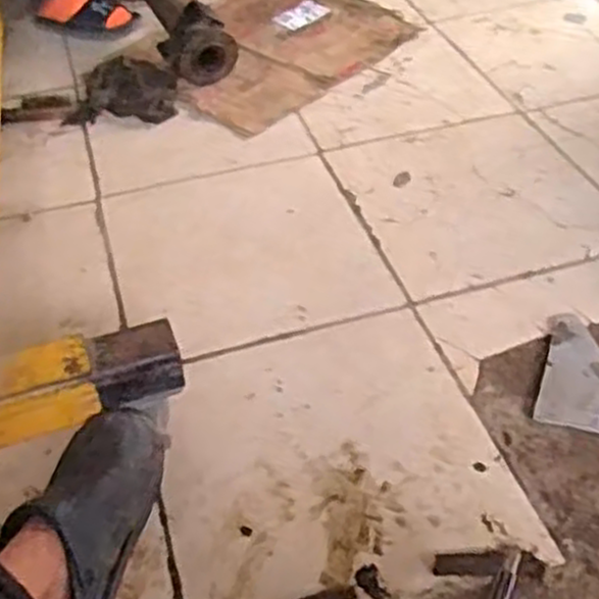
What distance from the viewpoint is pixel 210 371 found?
1033 millimetres

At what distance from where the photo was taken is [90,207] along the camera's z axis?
1271mm

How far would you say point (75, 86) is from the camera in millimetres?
1589

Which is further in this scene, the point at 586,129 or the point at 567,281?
the point at 586,129

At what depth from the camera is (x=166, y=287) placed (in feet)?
3.72

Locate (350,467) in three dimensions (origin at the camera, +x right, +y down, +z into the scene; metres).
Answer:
(0.059, 0.196, 0.956)

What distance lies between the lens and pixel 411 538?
0.89 meters

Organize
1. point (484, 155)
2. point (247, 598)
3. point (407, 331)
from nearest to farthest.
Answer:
point (247, 598)
point (407, 331)
point (484, 155)

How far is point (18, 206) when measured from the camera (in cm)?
127.0

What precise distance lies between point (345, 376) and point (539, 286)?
324 millimetres

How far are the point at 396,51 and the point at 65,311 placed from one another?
3.018ft

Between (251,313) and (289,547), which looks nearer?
(289,547)

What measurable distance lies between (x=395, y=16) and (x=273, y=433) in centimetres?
112.1

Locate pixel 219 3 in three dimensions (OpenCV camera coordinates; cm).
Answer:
(-16.9, -63.1, 164.3)

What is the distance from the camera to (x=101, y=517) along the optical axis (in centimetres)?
79.1

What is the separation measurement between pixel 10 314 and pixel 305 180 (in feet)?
1.69

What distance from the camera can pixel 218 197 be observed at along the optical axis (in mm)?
1264

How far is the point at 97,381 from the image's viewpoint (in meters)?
0.83

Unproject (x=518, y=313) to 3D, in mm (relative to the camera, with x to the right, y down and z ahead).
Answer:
(302, 18, 1117)

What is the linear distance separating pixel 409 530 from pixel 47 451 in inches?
16.97

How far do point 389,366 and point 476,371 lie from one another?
11.1 centimetres

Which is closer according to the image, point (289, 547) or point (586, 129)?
point (289, 547)

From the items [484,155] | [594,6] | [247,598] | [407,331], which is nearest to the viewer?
[247,598]
